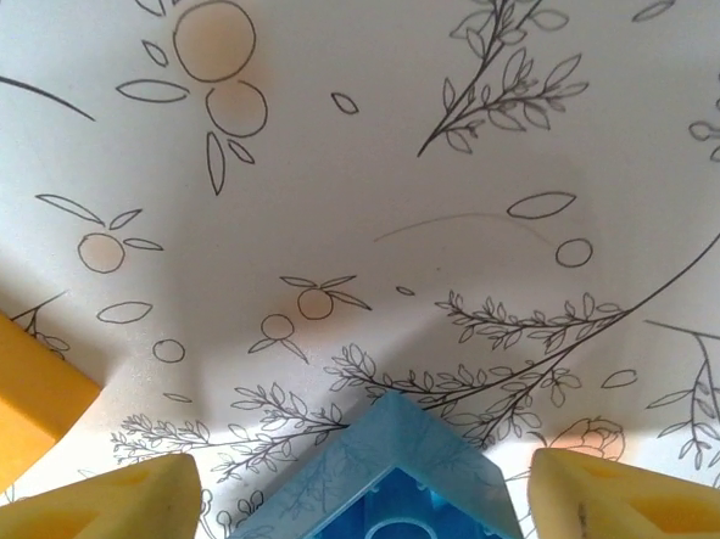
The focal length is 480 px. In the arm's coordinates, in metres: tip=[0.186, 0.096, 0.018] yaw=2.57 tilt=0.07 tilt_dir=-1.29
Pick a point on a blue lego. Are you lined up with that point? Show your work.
Blue lego: pixel (400, 504)
Where the gripper would land: (365, 472)
Offset right in the picture ≈ 0.006 m
Offset up in the picture ≈ 0.002 m
Picture right, in the arm's axes = (cos(yaw), sin(yaw)) = (cos(2.57), sin(2.57)) = (-0.841, 0.541)
Picture up, in the arm's axes = (-sin(yaw), cos(yaw)) = (-0.541, -0.841)
Move = offset right * picture right + offset up * picture up = 0.006 * (-0.841, 0.541) + 0.002 * (-0.541, -0.841) = (-0.006, 0.002) m
Target = tip + move = (0.186, 0.096) + (-0.006, 0.002) = (0.180, 0.098) m
Distance to move = sqrt((-0.006)^2 + 0.002^2) = 0.006 m
Lined up (within 0.02 m)? 0.006 < 0.02, so yes
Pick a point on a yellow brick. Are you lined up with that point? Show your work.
Yellow brick: pixel (27, 396)
Where the gripper would land: (365, 472)
Offset right in the picture ≈ -0.061 m
Offset up in the picture ≈ 0.019 m
Picture right, in the arm's axes = (cos(yaw), sin(yaw)) = (cos(2.57), sin(2.57)) = (-0.841, 0.541)
Picture up, in the arm's axes = (-sin(yaw), cos(yaw)) = (-0.541, -0.841)
Move = offset right * picture right + offset up * picture up = -0.061 * (-0.841, 0.541) + 0.019 * (-0.541, -0.841) = (0.041, -0.049) m
Target = tip + move = (0.186, 0.096) + (0.041, -0.049) = (0.227, 0.047) m
Distance to move = sqrt(0.041^2 + (-0.049)^2) = 0.064 m
Lined up (within 0.02 m)? 0.064 >= 0.02, so no
